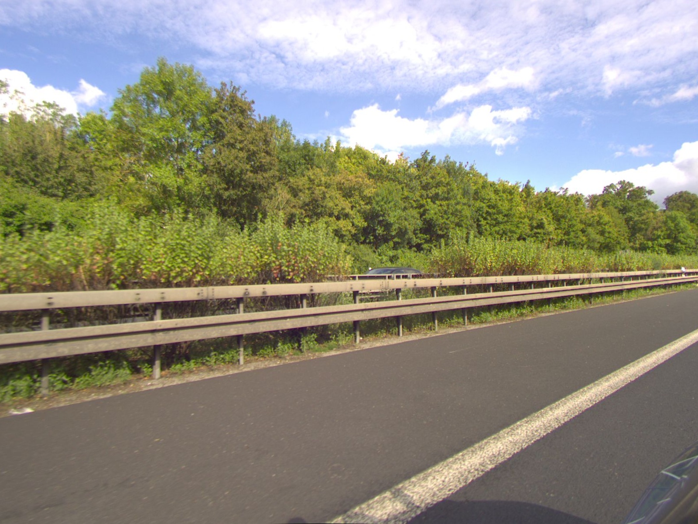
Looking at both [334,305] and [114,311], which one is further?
[334,305]

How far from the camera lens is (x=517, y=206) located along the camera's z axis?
50.2 metres

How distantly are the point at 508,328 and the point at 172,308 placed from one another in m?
6.96

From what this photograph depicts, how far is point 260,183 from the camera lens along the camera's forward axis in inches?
1022

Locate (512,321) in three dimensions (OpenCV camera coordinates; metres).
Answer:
(4.01, 1.40, 10.87)

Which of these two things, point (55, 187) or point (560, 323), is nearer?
point (560, 323)

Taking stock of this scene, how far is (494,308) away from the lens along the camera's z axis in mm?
12412

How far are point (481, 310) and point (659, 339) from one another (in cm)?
425

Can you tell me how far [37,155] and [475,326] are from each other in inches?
1020

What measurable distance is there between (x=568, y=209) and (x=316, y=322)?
207 ft

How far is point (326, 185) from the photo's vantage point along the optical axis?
114 feet

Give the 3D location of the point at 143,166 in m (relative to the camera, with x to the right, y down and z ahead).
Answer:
(-11.38, -5.10, 23.38)

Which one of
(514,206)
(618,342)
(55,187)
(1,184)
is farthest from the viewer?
(514,206)

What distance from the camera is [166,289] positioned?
233 inches

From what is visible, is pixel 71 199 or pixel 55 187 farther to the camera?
pixel 71 199

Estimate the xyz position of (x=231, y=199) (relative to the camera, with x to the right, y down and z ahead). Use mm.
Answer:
(-7732, -3949, 28185)

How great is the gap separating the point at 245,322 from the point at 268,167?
73.0 ft

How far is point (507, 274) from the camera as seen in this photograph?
13520 millimetres

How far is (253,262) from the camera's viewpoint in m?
7.85

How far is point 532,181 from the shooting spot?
6504 centimetres

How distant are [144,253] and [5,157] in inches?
977

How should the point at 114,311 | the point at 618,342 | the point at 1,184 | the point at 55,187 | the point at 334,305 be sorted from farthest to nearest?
the point at 55,187, the point at 1,184, the point at 334,305, the point at 618,342, the point at 114,311

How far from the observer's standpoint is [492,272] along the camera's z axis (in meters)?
12.6
